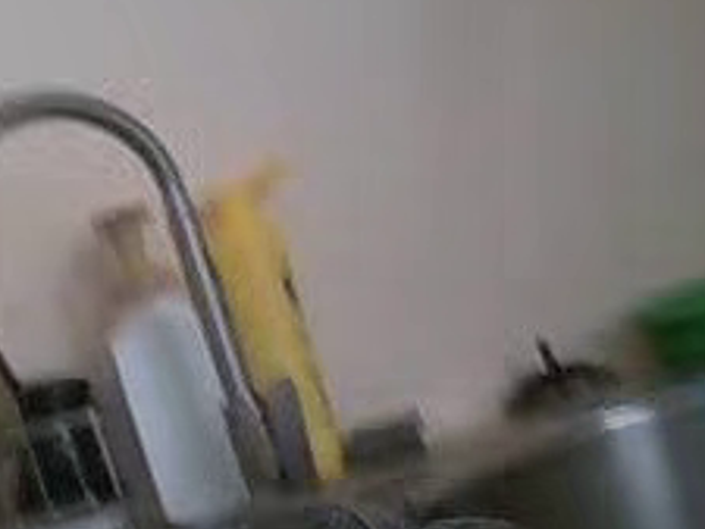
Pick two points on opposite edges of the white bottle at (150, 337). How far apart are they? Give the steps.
Actual size ≈ 19.0 cm
Edge pixels: (107, 215), (215, 519)
Size in the image = √((215 − 107)² + (519 − 215)²) = 323 px
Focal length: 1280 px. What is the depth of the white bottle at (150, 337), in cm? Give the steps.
Distance from the camera = focal length × actual size / size in the image = 1280 × 19.0 / 323 = 75.3 cm
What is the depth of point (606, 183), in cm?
84.5
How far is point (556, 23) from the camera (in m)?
0.834
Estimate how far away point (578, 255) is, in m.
0.843
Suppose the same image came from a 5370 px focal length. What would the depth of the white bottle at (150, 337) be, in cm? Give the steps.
Distance from the camera = focal length × actual size / size in the image = 5370 × 19.0 / 323 = 315.9 cm
